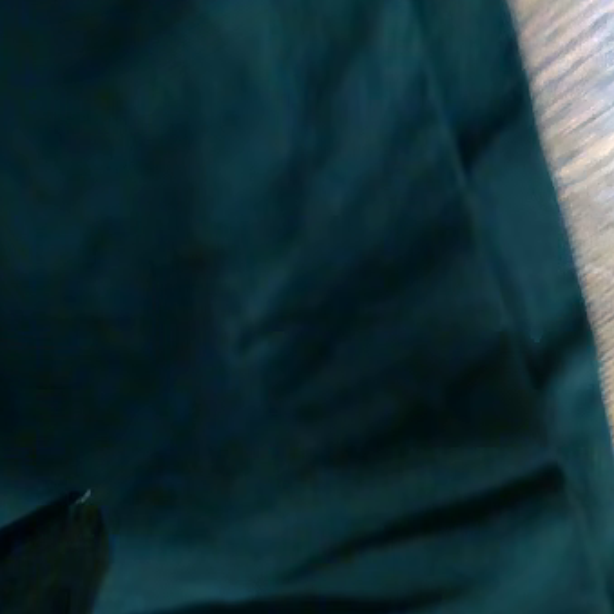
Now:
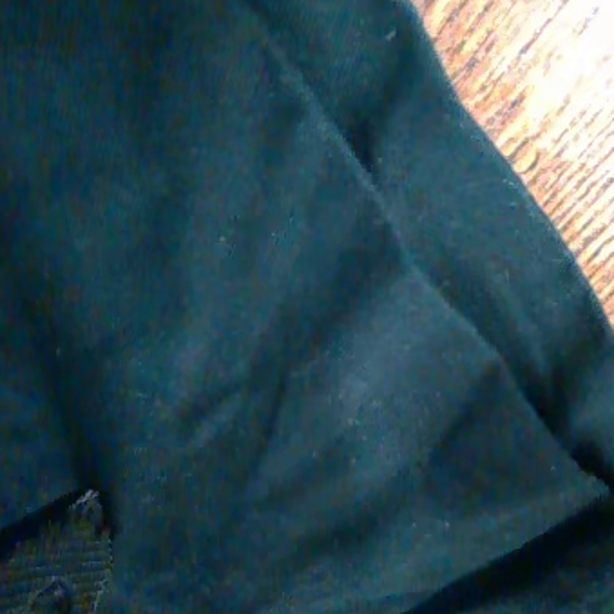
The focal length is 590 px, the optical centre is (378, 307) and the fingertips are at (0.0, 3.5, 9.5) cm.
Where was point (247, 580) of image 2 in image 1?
[252, 486]
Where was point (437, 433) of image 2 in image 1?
[446, 379]
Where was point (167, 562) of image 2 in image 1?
[181, 467]
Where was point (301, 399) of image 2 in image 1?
[355, 334]
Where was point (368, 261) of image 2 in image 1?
[443, 238]
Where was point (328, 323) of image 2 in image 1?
[397, 277]
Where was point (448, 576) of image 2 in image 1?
[423, 502]
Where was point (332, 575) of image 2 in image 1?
[329, 485]
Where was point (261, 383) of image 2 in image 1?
[325, 315]
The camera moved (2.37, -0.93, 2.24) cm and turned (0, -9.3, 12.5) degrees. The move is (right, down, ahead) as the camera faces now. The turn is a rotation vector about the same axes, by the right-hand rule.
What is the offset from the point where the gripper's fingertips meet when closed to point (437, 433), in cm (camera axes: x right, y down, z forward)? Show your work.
Match in image 1: (446, 379)
Lens distortion: small
Without the rotation = (446, 379) rotated by (0, 9.3, -12.5) degrees = (560, 354)
Disparity in x = 560 - 437 = 123 px
Pixels from centre = 560 - 378 = 182 px
Depth = (focal length * move right - pixels from centre * move ahead) / disparity = (590 * 2.37 - 182 * 2.24) / 123 = (1398.3 - 407.68) / 123 = 990.62 / 123 = 8.1 cm
Right of the camera = (x - centre x) * depth / focal length = (437 - 378) * 8.1 / 590 = 0.8 cm
Down from the camera = (y - centre y) * depth / focal length = (433 - 307) * 8.1 / 590 = 1.7 cm
Offset = (right, down, depth) - fingertips = (0.8, 1.7, 8.1) - (0.0, 3.5, 9.5) = (0.8, -1.8, -1.4) cm
Would closing now pinch that exact spot? no
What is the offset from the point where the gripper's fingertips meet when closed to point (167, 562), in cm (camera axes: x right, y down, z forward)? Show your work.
Match in image 1: (181, 467)
Lens distortion: small
Without the rotation = (181, 467) rotated by (0, 9.3, -12.5) degrees = (319, 489)
Disparity in x = 319 - 167 = 152 px
Pixels from centre = 319 - 378 = -59 px
Depth = (focal length * move right - pixels from centre * move ahead) / disparity = (590 * 2.37 - (-59) * 2.24) / 152 = (1398.3 - (-132.16)) / 152 = 1530.46 / 152 = 10.1 cm
Right of the camera = (x - centre x) * depth / focal length = (167 - 378) * 10.1 / 590 = -3.6 cm
Down from the camera = (y - centre y) * depth / focal length = (562 - 307) * 10.1 / 590 = 4.4 cm
Offset = (right, down, depth) - fingertips = (-3.6, 4.4, 10.1) - (0.0, 3.5, 9.5) = (-3.6, 0.9, 0.6) cm
Would closing now pinch that exact spot? maybe
